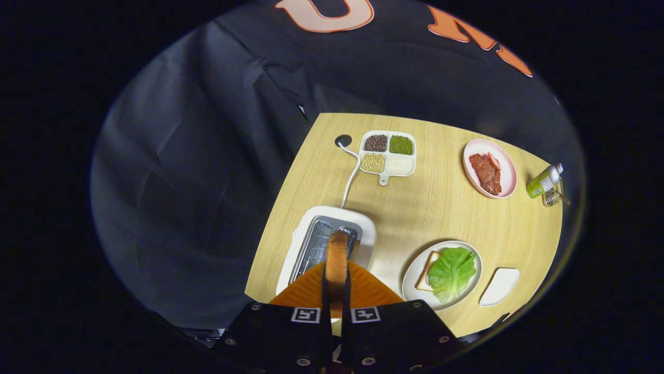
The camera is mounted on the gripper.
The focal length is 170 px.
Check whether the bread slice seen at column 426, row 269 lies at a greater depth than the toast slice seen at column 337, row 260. yes
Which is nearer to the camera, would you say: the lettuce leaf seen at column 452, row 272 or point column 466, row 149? The lettuce leaf seen at column 452, row 272 is the nearer one.
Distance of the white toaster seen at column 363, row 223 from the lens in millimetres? Somewhere near 252 millimeters.
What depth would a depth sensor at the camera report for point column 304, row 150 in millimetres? Looks like 594 millimeters.
